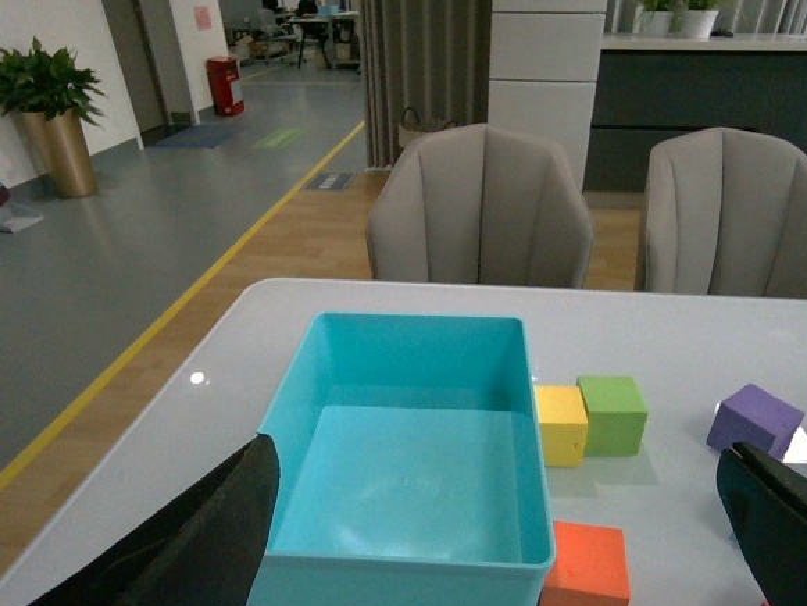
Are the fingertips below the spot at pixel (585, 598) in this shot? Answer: no
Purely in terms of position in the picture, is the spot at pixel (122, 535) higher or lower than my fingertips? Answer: lower
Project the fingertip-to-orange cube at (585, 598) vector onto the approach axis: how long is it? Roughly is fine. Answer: 172 millimeters
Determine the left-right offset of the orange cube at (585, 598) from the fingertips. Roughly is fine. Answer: right by 93 millimeters
